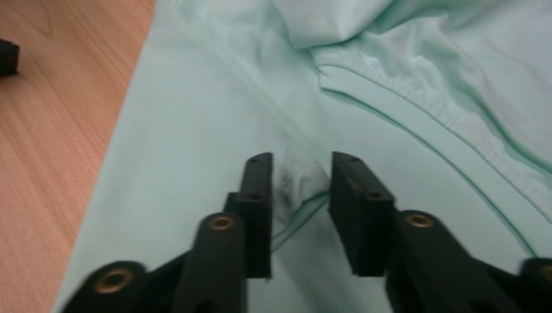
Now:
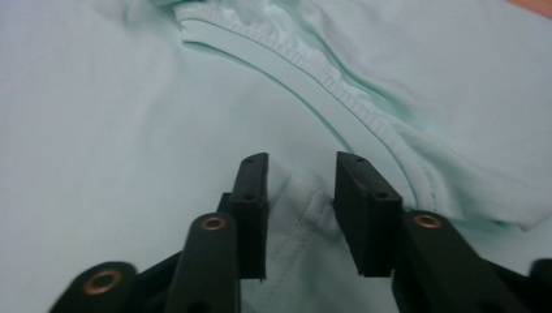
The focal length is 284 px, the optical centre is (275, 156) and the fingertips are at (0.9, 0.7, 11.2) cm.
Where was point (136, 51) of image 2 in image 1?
[271, 93]
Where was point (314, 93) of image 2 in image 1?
[474, 165]
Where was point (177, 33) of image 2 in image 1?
[315, 78]
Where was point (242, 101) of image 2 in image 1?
[391, 165]
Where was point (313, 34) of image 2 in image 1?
[468, 95]
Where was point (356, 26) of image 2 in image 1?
[517, 89]
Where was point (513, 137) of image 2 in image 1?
out of view
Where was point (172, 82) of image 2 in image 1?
[312, 134]
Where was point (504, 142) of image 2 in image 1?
out of view
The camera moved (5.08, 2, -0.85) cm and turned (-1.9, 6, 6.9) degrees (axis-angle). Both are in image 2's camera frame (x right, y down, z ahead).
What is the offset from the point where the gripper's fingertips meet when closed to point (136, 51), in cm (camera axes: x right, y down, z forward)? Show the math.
In image 1: (271, 93)
Lens distortion: small
Without the rotation = (271, 93) rotated by (1.9, -6, -6.9) degrees = (233, 85)
Shift in x = 233 - 136 = 97 px
Pixels from centre = 233 - 275 = -42 px
Depth = (focal length × move right - pixels from centre × move ahead) / shift = (284 × 5.08 - (-42) × (-0.85)) / 97 = (1442.72 - 35.7) / 97 = 1407.02 / 97 = 14.5 cm
Right of the camera = (x - centre x) × depth / focal length = (136 - 275) × 14.5 / 284 = -7.1 cm
Down from the camera = (y - centre y) × depth / focal length = (51 - 156) × 14.5 / 284 = -5.4 cm
From the fingertips = (right, down, depth) - fingertips = (-7.1, -5.4, 14.5) - (0.9, 0.7, 11.2) = (-8.0, -6.1, 3.3) cm
Would closing now pinch that exact spot? no
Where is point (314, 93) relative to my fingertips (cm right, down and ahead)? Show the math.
In image 1: (474, 165)
Lens distortion: small
Without the rotation = (474, 165) rotated by (1.9, -6, -6.9) degrees = (432, 135)
Shift in x = 432 - 314 = 118 px
Pixels from centre = 432 - 275 = 157 px
Depth = (focal length × move right - pixels from centre × move ahead) / shift = (284 × 5.08 - 157 × (-0.85)) / 118 = (1442.72 - (-133.45)) / 118 = 1576.17 / 118 = 13.4 cm
Right of the camera = (x - centre x) × depth / focal length = (314 - 275) × 13.4 / 284 = 1.8 cm
Down from the camera = (y - centre y) × depth / focal length = (93 - 156) × 13.4 / 284 = -3.0 cm
From the fingertips = (right, down, depth) - fingertips = (1.8, -3.0, 13.4) - (0.9, 0.7, 11.2) = (0.9, -3.7, 2.2) cm
Would closing now pinch that exact spot? no
